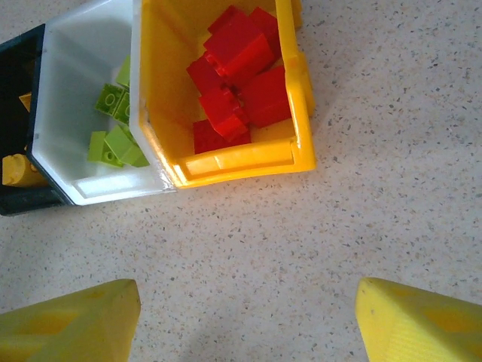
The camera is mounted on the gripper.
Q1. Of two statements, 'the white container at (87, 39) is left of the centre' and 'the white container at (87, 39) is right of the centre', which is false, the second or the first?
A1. the second

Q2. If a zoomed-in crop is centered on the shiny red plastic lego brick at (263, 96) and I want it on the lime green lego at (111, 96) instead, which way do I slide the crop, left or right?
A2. left

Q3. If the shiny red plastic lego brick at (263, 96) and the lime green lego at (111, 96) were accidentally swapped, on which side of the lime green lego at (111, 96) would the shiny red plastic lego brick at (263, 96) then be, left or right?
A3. left

